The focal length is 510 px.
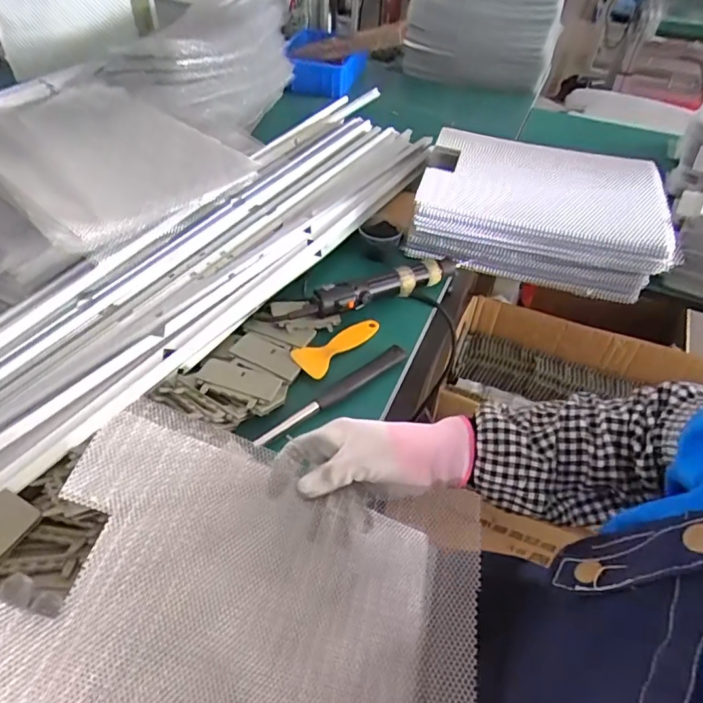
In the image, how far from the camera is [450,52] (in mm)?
1031

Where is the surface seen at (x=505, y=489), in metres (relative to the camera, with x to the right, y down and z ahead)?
(0.129, 0.116, 0.431)

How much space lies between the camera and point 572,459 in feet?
1.44

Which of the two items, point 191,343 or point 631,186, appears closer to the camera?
point 191,343

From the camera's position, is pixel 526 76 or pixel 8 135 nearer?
pixel 8 135

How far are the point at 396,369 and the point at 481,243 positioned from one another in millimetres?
238

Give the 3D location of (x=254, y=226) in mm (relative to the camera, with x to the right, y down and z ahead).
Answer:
(-131, -169, 696)

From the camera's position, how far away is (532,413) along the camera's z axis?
454 millimetres

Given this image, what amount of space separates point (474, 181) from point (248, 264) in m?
0.40

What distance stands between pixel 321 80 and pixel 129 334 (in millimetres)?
765

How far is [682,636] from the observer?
0.22 metres

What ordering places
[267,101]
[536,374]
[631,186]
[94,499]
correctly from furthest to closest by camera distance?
[267,101], [536,374], [631,186], [94,499]

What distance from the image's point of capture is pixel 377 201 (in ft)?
2.57

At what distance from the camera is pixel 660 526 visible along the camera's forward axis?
277 mm

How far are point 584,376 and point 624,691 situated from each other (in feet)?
2.23

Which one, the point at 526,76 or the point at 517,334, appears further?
the point at 526,76

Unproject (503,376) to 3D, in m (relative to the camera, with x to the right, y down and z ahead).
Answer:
(0.259, 0.042, 0.875)

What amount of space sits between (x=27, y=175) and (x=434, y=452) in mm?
521

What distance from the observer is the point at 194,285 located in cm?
60.6

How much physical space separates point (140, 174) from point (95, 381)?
25.2 cm

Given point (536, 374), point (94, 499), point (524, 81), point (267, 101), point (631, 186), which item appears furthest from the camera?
point (524, 81)

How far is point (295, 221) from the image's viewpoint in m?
0.70

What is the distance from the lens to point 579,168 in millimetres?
745
